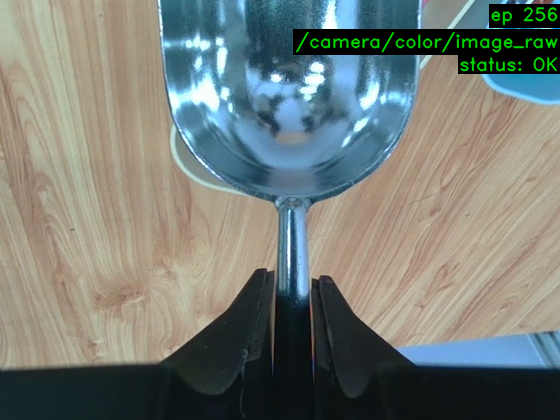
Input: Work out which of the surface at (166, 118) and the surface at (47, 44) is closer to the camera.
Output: the surface at (47, 44)
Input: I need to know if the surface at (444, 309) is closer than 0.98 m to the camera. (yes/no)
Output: yes
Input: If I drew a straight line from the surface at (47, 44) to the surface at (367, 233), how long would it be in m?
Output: 0.273 m
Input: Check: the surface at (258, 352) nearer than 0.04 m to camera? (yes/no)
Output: no
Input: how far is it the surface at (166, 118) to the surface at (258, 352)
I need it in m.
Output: 0.227 m
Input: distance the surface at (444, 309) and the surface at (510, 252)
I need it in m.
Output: 0.112 m
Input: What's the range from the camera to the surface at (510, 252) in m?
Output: 0.482 m
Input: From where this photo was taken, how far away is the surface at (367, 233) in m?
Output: 0.411 m
